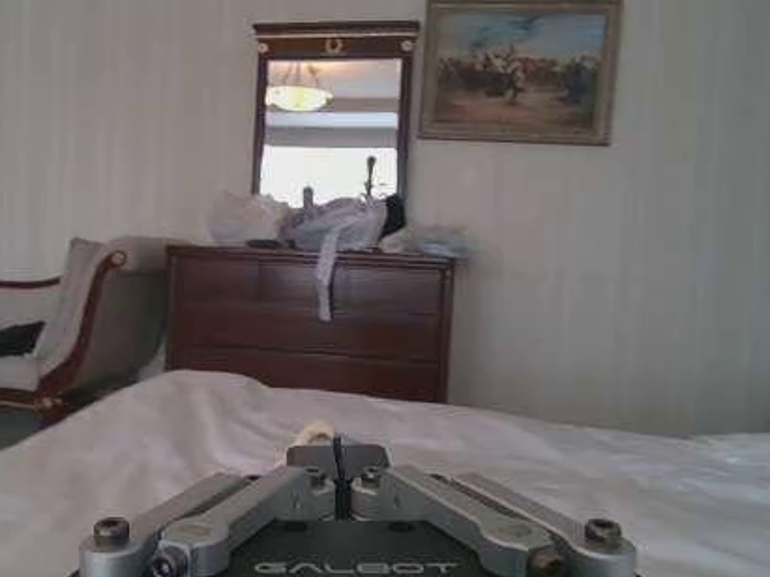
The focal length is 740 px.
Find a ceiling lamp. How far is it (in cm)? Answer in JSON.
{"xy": [289, 94], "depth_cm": 334.0}
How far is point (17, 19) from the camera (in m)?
3.69
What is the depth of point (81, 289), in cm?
286.9
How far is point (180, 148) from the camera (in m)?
3.53
